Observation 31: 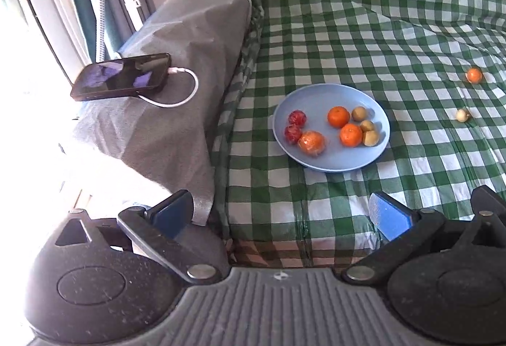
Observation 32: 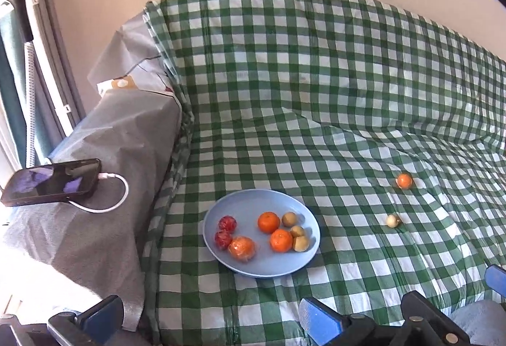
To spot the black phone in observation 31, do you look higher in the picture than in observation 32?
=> yes
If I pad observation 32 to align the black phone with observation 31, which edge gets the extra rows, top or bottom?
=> bottom
